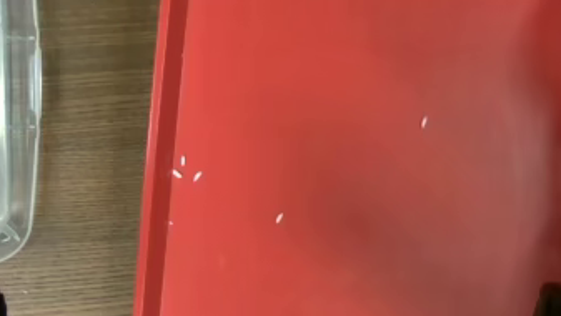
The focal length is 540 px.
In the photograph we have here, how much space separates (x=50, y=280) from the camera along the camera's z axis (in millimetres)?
301

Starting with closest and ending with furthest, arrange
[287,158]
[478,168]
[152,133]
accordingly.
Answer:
[152,133] → [287,158] → [478,168]

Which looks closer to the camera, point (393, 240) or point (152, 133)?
point (152, 133)

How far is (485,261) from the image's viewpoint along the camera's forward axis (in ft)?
1.174

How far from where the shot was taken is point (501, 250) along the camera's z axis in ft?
1.179

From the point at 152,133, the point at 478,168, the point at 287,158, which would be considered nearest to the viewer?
the point at 152,133

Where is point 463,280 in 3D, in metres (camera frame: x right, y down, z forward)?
(0.118, 0.078, 0.356)

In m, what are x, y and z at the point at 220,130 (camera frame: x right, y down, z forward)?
(-0.034, -0.016, 0.307)

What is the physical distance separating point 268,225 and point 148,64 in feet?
0.379

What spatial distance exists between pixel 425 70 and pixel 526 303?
17.3cm

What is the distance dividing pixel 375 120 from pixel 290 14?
0.082 metres

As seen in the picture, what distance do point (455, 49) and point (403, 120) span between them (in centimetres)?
5.6

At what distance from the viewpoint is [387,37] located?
0.322 meters

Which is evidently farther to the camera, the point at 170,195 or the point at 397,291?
the point at 397,291

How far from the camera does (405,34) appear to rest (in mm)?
325

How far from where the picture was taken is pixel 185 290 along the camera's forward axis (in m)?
0.315

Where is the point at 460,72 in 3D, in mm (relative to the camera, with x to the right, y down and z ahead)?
(113, -54, 337)

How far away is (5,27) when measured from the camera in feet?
0.892

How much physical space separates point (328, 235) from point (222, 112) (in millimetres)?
99

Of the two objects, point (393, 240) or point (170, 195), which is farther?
point (393, 240)

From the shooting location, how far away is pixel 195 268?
0.315m

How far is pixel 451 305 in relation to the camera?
356 millimetres

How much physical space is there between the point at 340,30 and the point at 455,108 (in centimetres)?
9.0
